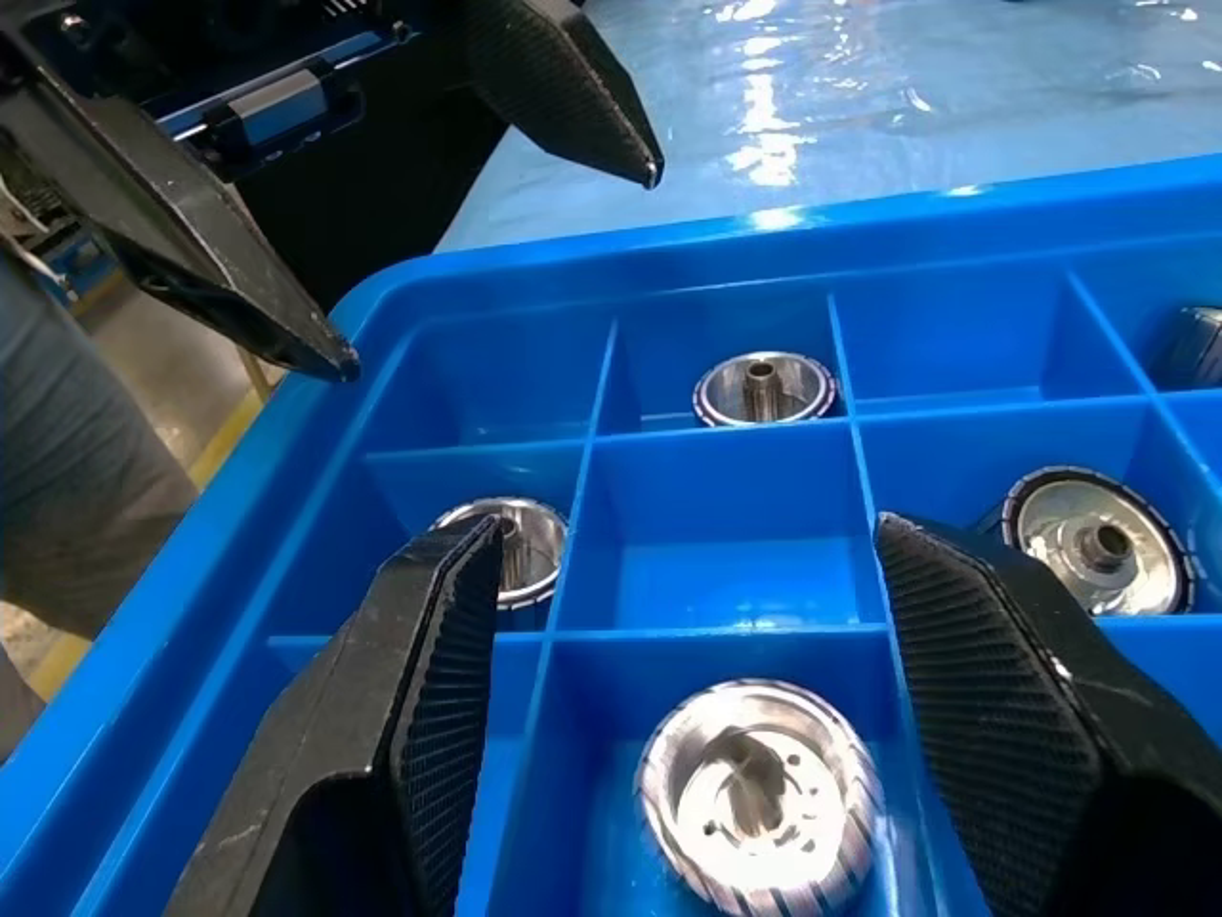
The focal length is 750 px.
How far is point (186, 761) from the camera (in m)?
0.12
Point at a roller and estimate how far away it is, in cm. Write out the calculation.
Position in the image: (755, 786)
Edges: (640, 798), (881, 798)
Apparent span = 881 - 640 = 241 px
Actual span ≈ 3.9 cm
Depth = focal length · actual span / apparent span = 750 · 3.9 / 241 = 12.1 cm
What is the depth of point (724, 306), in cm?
19.1
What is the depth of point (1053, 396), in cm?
18.1
